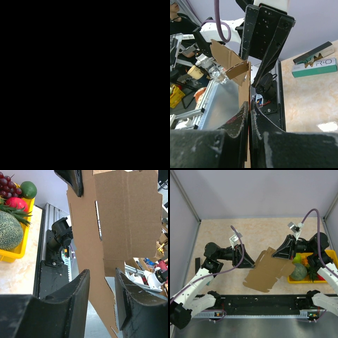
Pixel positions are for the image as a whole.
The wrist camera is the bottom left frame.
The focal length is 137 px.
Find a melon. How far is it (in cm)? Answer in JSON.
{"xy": [2, 231], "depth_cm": 36.1}
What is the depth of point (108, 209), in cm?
12.3
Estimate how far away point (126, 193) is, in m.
0.12
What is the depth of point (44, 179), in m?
0.66
